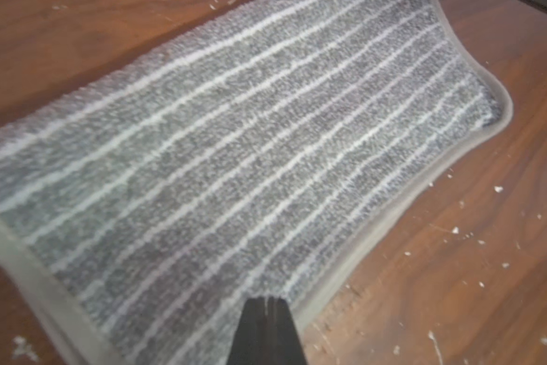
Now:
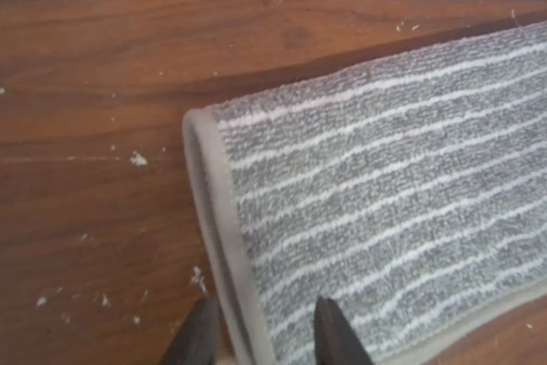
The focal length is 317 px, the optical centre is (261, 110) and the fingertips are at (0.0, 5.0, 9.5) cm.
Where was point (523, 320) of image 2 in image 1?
[400, 250]
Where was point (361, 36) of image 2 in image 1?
[172, 24]
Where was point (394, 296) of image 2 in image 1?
[259, 263]
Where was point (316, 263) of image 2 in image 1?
[160, 266]
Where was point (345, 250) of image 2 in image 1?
[190, 241]
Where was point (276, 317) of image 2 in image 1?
[128, 340]
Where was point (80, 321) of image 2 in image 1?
out of view
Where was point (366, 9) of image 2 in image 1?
out of view
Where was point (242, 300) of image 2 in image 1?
[78, 343]
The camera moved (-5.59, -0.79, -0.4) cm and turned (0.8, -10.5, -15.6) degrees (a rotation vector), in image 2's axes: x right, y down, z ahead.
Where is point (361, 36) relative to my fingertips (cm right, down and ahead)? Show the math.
Match in image 1: (172, 24)
Lens distortion: small
Corrected for the turn = (172, 24) rotated by (-0.8, 10.5, 15.6) degrees = (256, 19)
Parallax in x = 256 - 361 = -105 px
Pixels from centre = 256 - 261 = -5 px
Depth = (focal length * move right - pixels from centre * move ahead) / parallax = (317 * (-5.59) - (-5) * (-0.4)) / (-105) = (-1772.03 - 2) / (-105) = -1774.03 / (-105) = 16.9 cm
Right of the camera ~ 5.3 cm
Down from the camera ~ -3.7 cm
From the fingertips = (right, down, depth) - fingertips = (5.3, -3.7, 16.9) - (0.0, 5.0, 9.5) = (5.3, -8.7, 7.4) cm
Between the fingers? no
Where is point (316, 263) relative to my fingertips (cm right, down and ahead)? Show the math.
Match in image 1: (160, 266)
Lens distortion: small
Corrected for the turn = (160, 266) rotated by (-0.8, 10.5, 15.6) degrees = (184, 240)
Parallax in x = 184 - 316 = -132 px
Pixels from centre = 184 - 261 = -77 px
Depth = (focal length * move right - pixels from centre * move ahead) / parallax = (317 * (-5.59) - (-77) * (-0.4)) / (-132) = (-1772.03 - 30.8) / (-132) = -1802.83 / (-132) = 13.7 cm
Right of the camera ~ 2.3 cm
Down from the camera ~ 6.1 cm
From the fingertips = (right, down, depth) - fingertips = (2.3, 6.1, 13.7) - (0.0, 5.0, 9.5) = (2.3, 1.1, 4.2) cm
Between the fingers? no
